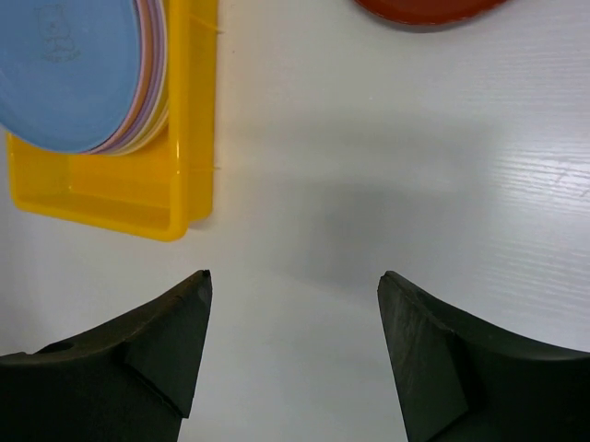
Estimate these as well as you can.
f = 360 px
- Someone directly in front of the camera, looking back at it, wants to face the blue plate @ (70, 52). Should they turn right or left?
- right
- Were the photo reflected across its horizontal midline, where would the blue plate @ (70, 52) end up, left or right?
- left
